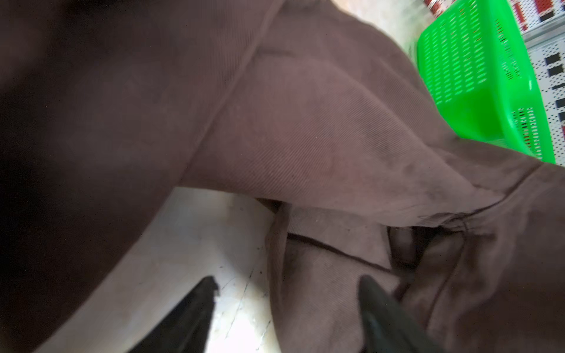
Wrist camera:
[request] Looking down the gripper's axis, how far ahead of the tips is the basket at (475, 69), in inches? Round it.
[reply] 8 in
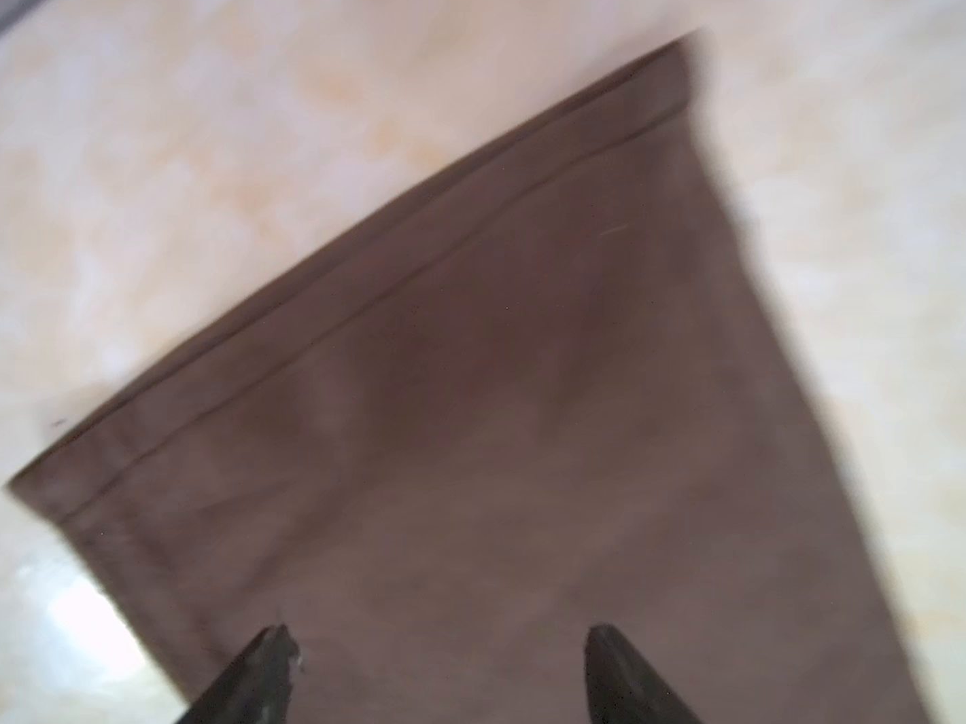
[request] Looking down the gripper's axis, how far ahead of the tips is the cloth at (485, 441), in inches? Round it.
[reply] 2 in
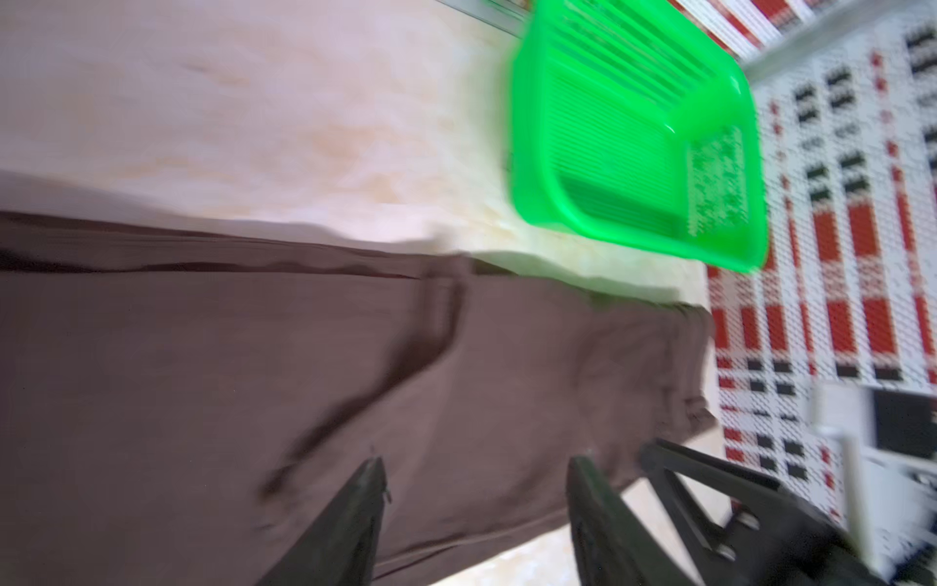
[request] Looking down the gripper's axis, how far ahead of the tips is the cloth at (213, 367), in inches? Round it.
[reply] 4 in
